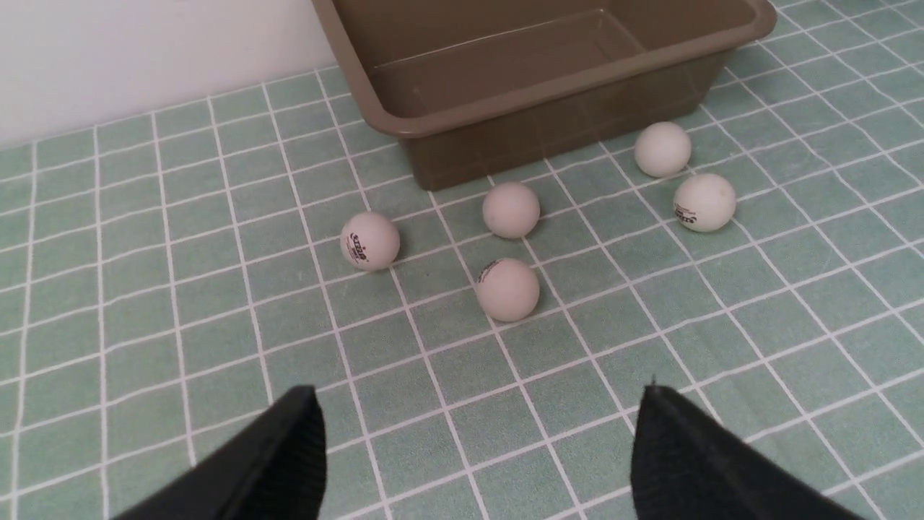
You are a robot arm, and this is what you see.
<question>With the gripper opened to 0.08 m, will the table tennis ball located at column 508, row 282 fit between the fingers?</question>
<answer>yes</answer>
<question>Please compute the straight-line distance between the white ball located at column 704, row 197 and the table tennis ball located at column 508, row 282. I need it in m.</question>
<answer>0.149 m</answer>
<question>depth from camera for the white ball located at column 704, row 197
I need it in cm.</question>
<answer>43.3 cm</answer>
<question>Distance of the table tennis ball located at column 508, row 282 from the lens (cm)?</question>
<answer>39.5 cm</answer>
